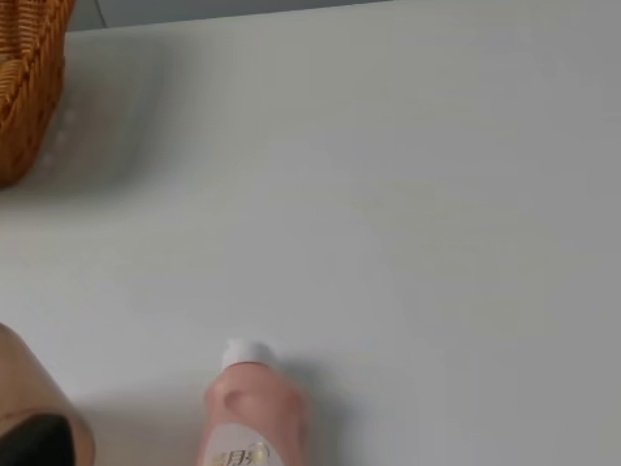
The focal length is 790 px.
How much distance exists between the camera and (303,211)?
51.7cm

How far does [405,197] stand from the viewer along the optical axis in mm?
516

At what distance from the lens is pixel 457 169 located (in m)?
0.527

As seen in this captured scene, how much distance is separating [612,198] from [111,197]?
1.079 ft

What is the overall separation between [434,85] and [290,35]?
0.439ft

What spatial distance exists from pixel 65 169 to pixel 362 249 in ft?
0.731

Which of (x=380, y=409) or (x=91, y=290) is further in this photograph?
(x=91, y=290)

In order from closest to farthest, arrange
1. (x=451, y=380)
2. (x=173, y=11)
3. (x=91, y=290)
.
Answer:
(x=451, y=380) → (x=91, y=290) → (x=173, y=11)

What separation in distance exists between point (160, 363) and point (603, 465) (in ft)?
0.788

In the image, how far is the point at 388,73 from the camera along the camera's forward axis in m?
0.603

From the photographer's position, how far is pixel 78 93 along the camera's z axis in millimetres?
624

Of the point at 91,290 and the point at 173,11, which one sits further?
the point at 173,11

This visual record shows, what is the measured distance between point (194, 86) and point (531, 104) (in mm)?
254

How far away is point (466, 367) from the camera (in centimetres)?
42.7

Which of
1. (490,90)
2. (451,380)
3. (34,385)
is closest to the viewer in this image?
(34,385)

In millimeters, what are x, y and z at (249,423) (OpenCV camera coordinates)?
(-29, 91, 383)

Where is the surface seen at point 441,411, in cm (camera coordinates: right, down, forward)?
(6.9, 9.4, 41.2)

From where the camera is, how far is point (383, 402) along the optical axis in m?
0.419

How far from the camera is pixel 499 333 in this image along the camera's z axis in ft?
1.439

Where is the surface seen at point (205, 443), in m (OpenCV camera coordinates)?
(-0.051, 0.101, 0.387)

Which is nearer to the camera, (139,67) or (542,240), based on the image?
(542,240)

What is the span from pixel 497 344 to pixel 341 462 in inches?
4.28

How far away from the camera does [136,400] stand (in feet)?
1.434
